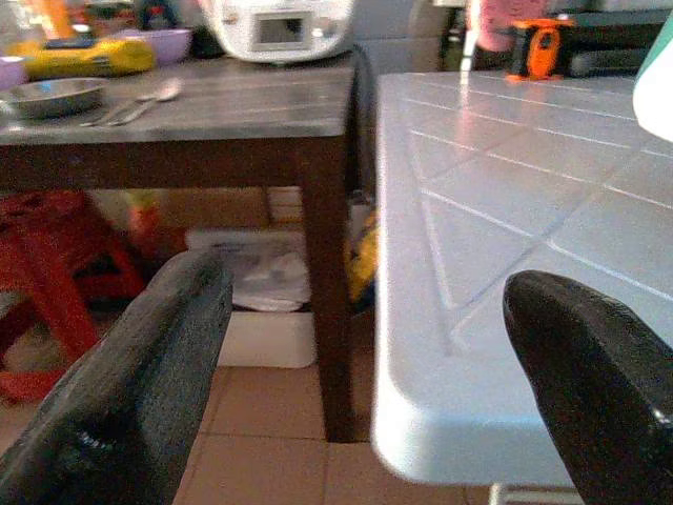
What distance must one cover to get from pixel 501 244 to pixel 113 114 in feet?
1.851

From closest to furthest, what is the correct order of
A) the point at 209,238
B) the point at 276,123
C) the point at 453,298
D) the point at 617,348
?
the point at 617,348 < the point at 453,298 < the point at 276,123 < the point at 209,238

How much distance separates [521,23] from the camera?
0.639 m

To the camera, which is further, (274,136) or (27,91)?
(27,91)

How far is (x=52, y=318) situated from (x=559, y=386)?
3.441ft

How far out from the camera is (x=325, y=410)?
0.859 meters

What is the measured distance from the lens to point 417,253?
0.242m

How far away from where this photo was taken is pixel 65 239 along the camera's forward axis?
0.870 m

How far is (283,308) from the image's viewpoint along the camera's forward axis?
946mm

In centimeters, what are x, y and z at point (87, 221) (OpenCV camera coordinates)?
(-55.7, -6.3, 92.7)

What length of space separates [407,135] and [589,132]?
18.7 centimetres

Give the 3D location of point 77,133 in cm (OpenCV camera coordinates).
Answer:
(-33.2, -14.8, 52.9)

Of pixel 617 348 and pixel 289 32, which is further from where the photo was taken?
pixel 289 32

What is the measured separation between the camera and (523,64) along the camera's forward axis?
652 mm

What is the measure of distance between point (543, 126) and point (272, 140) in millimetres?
309

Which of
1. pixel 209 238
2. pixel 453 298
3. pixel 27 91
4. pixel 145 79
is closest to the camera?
pixel 453 298

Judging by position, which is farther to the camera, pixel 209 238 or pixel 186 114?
pixel 209 238

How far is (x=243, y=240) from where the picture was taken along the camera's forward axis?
3.599 ft

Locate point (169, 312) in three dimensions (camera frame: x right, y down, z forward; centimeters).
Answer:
(-2.9, 1.1, 7.1)

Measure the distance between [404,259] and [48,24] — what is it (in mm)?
1079

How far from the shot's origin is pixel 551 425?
0.269 feet

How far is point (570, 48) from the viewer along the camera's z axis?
0.643 meters

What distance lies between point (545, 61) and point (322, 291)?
49.9 centimetres
